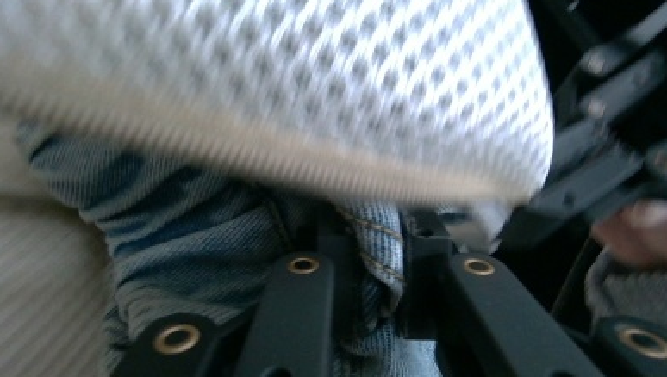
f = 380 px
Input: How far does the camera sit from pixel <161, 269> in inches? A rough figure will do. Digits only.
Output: 4
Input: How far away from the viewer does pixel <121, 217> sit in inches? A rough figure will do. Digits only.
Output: 4
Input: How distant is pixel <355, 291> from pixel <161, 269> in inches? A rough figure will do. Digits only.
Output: 2
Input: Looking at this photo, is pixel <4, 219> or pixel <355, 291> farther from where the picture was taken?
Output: pixel <4, 219>
